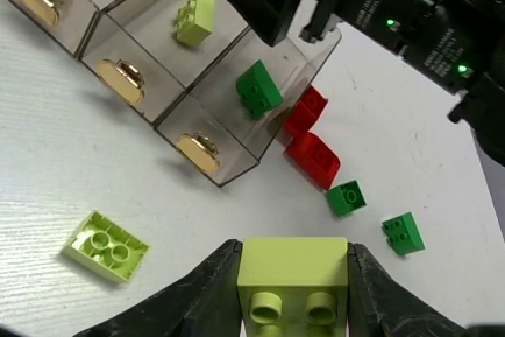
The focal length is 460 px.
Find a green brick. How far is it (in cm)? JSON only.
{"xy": [102, 246], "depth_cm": 32.7}
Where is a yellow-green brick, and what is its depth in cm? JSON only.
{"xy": [293, 283], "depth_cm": 12.9}
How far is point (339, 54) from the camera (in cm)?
59.9
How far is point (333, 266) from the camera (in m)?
0.133
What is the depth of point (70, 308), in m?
0.312
